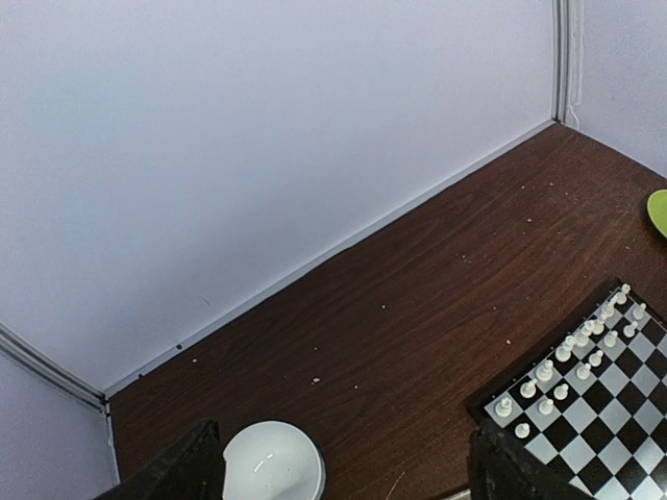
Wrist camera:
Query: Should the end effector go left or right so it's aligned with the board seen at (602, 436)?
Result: right
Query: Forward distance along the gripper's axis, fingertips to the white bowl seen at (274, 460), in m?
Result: 0.164
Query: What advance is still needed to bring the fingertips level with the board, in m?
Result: 0.110
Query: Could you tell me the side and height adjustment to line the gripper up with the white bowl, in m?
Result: left 0.081, down 0.268
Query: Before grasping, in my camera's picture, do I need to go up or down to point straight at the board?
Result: down
